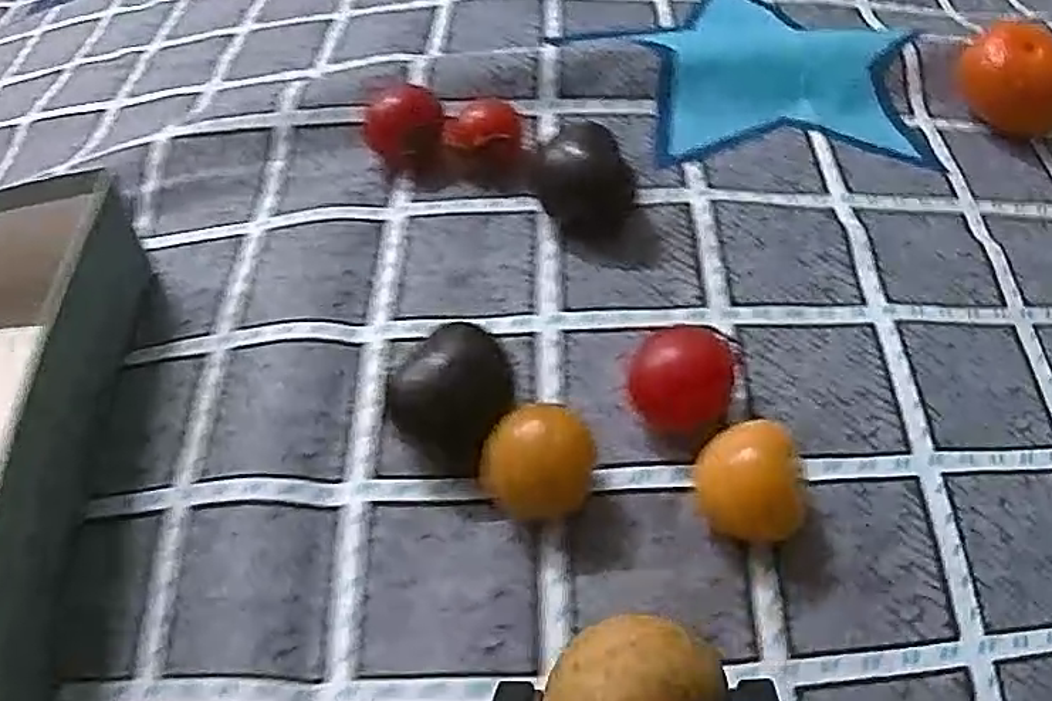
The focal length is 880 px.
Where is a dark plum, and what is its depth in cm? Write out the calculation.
Position in the image: (581, 175)
Edges: (545, 211), (620, 153)
Span in pixels = √((620 − 545)² + (211 − 153)²) = 95 px
Real span ≈ 2.3 cm
Depth = focal length × real span ÷ span in pixels = 880 × 2.3 ÷ 95 = 21.3 cm
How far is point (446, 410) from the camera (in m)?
0.161
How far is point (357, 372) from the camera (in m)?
0.184
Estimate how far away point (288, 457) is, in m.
0.171
